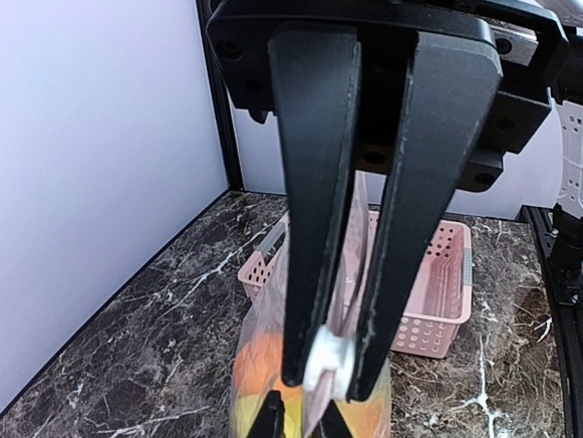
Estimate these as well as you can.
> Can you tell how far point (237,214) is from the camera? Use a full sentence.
The camera sees point (237,214) at a depth of 75.6 cm.
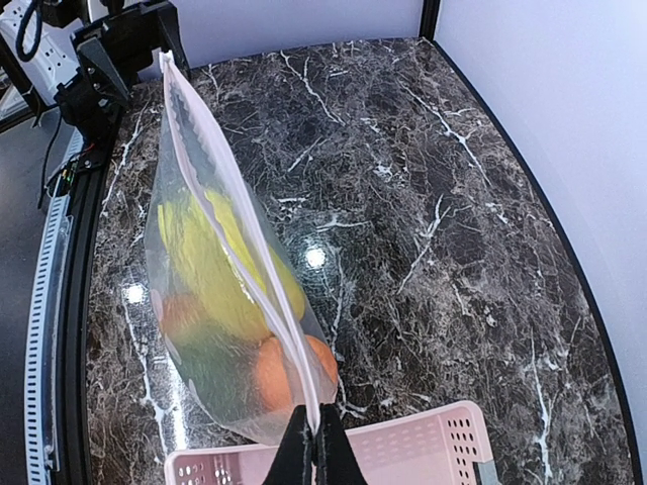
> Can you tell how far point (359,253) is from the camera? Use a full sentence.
The camera sees point (359,253) at a depth of 44.1 cm.
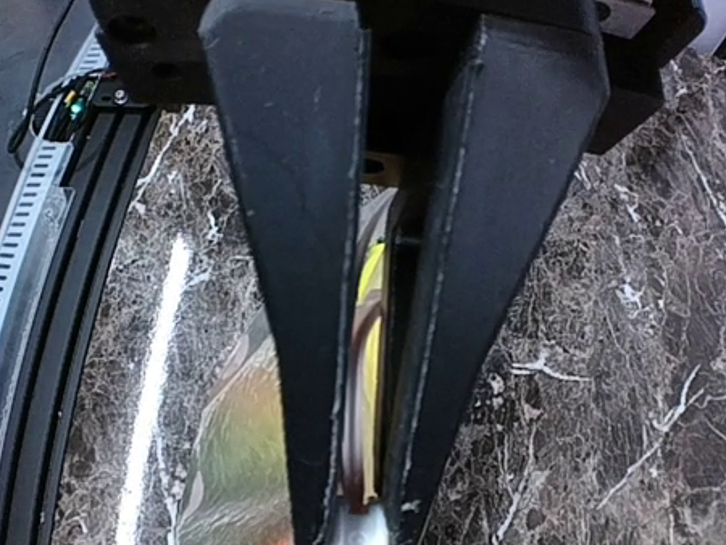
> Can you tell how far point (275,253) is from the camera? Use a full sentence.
The camera sees point (275,253) at a depth of 6.6 cm.
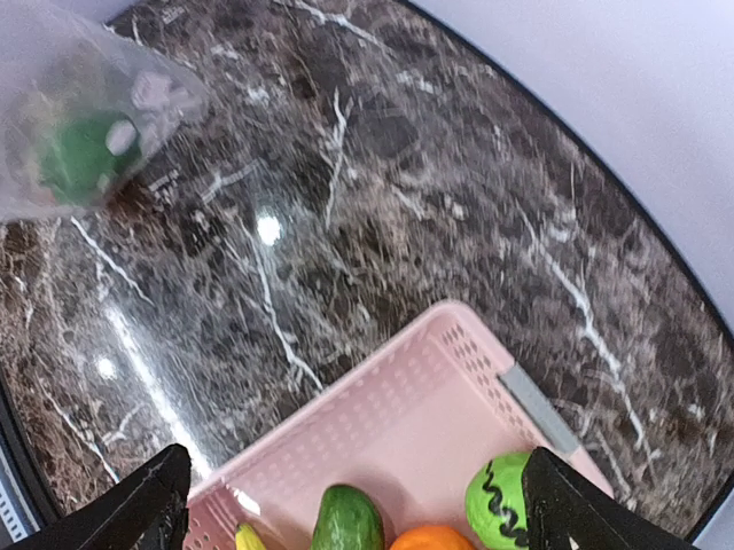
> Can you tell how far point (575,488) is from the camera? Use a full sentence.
The camera sees point (575,488) at a depth of 6.8 cm.
